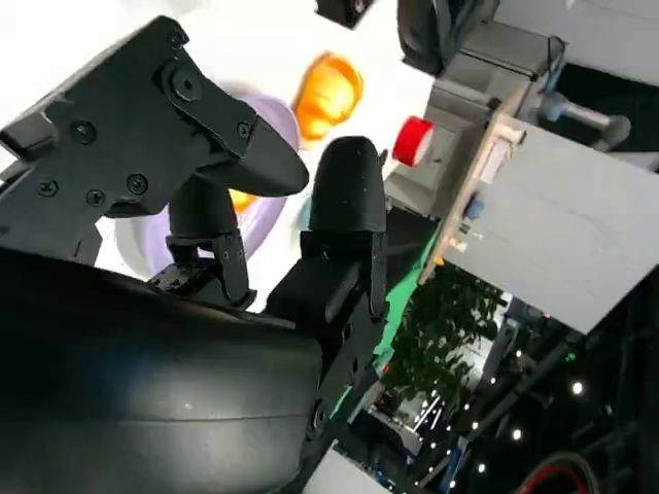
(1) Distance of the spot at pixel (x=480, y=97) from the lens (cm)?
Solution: about 194 centimeters
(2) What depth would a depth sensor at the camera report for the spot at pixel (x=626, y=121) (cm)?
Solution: about 195 centimeters
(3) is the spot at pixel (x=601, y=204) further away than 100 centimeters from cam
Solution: yes
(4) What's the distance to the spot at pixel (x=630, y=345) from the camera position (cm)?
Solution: about 349 centimeters
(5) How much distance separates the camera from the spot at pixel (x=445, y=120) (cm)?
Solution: about 209 centimeters
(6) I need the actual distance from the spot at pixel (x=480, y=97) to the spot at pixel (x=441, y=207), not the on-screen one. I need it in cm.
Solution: about 66 centimeters
